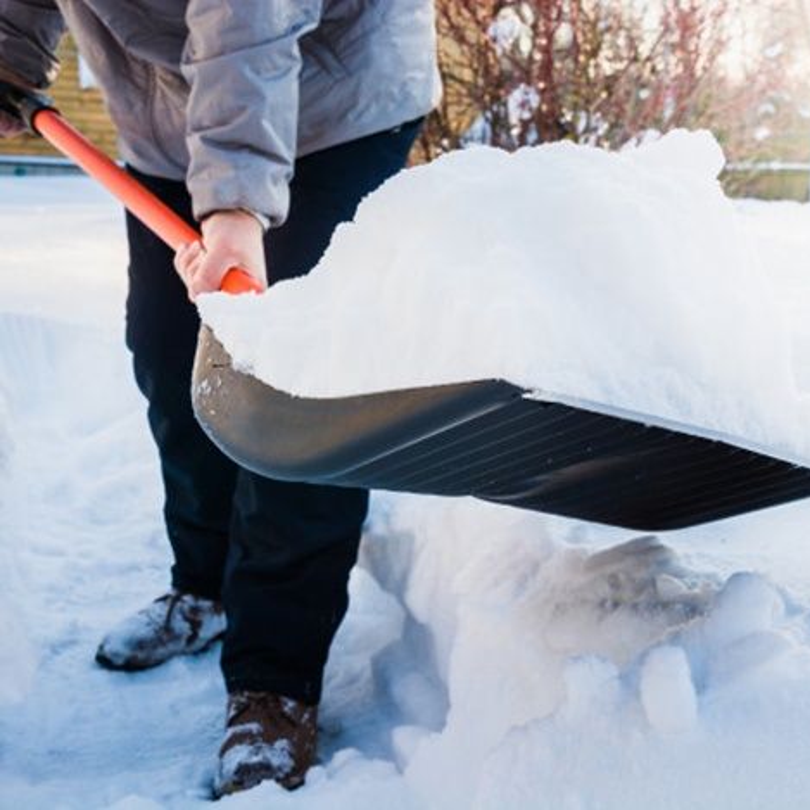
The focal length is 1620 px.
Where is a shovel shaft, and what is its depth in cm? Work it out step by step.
Position in the image: (130, 192)
Edges: (33, 113), (261, 291)
Span in the image = sqrt((261 - 33)**2 + (291 - 113)**2) = 289 px
Physical span ~ 40.1 cm
Distance = focal length * physical span / span in the image = 1620 * 40.1 / 289 = 224.8 cm
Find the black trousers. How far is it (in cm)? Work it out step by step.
Position in the image: (240, 505)
Edges: (251, 686), (303, 158)
Span in the image = sqrt((303 - 251)**2 + (686 - 158)**2) = 531 px
Physical span ~ 73.8 cm
Distance = focal length * physical span / span in the image = 1620 * 73.8 / 531 = 225.2 cm
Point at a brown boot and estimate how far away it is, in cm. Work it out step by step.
Position in the image: (163, 632)
Edges: (95, 658), (221, 610)
Span in the image = sqrt((221 - 95)**2 + (658 - 610)**2) = 135 px
Physical span ~ 21.2 cm
Distance = focal length * physical span / span in the image = 1620 * 21.2 / 135 = 254.4 cm
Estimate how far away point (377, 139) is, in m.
2.29
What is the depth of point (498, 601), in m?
2.18
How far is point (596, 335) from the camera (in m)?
1.65
